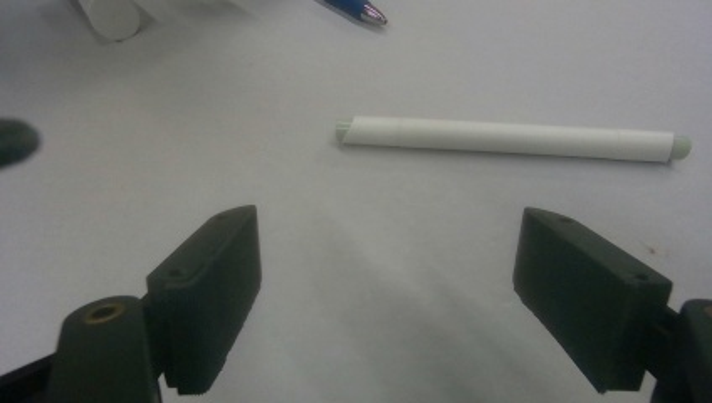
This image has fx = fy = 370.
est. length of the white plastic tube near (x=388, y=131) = 146 millimetres
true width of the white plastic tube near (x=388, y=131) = 11 millimetres
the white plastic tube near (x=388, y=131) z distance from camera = 161 millimetres
